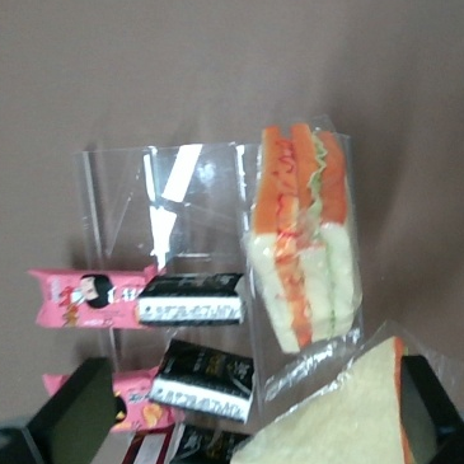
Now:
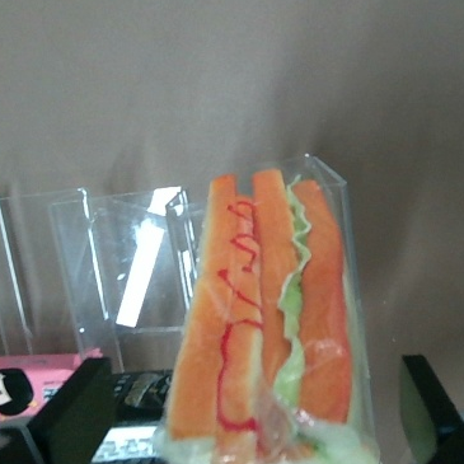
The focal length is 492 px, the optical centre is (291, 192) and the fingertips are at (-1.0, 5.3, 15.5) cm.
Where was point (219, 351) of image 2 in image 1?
[276, 203]
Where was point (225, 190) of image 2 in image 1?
[273, 133]
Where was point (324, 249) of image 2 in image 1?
[334, 162]
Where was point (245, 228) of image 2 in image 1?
[287, 153]
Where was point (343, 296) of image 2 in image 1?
[344, 185]
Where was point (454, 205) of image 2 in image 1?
[433, 170]
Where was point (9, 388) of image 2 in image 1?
[97, 288]
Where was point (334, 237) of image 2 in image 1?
[340, 157]
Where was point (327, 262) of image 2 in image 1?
[336, 168]
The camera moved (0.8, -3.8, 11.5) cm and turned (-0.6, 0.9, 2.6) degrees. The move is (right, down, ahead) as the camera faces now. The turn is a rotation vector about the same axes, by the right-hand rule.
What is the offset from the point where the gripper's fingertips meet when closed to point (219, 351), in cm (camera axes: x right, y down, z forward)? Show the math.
In image 1: (276, 203)
Lens distortion: small
With the camera's turn undone = (276, 203) rotated by (0.6, -0.9, -2.6) degrees = (269, 199)
Shift in y = 199 − 351 = -152 px
Pixels from centre = 199 − 192 = 7 px
Depth = (focal length × move down − pixels from centre × move ahead) ÷ shift = (492 × (-3.8) − 7 × 11.5) ÷ (-152) = (-1869.6 − 80.5) ÷ (-152) = -1950.1 ÷ (-152) = 12.8 cm
Right of the camera = (x − centre x) × depth ÷ focal length = (219 − 291) × 12.8 ÷ 492 = -1.9 cm
Down from the camera = (y − centre y) × depth ÷ focal length = (351 − 192) × 12.8 ÷ 492 = 4.1 cm
Offset = (right, down, depth) − fingertips = (-1.9, 4.1, 12.8) − (-1.0, 5.3, 15.5) = (-0.9, -1.2, -2.7) cm
If I closed now, would that point be between the fingertips? maybe
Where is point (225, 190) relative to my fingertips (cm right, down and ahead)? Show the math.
In image 1: (273, 133)
Lens distortion: small
With the camera's turn undone = (273, 133) rotated by (0.6, -0.9, -2.6) degrees = (262, 129)
Shift in y = 129 − 190 = -61 px
Pixels from centre = 129 − 192 = -63 px
Depth = (focal length × move down − pixels from centre × move ahead) ÷ shift = (492 × (-3.8) − (-63) × 11.5) ÷ (-61) = (-1869.6 − (-724.5)) ÷ (-61) = -1145.1 ÷ (-61) = 18.8 cm
Right of the camera = (x − centre x) × depth ÷ focal length = (225 − 291) × 18.8 ÷ 492 = -2.5 cm
Down from the camera = (y − centre y) × depth ÷ focal length = (190 − 192) × 18.8 ÷ 492 = -0.1 cm
Offset = (right, down, depth) − fingertips = (-2.5, -0.1, 18.8) − (-1.0, 5.3, 15.5) = (-1.5, -5.4, 3.3) cm
If I closed now, would that point be between the fingertips? no
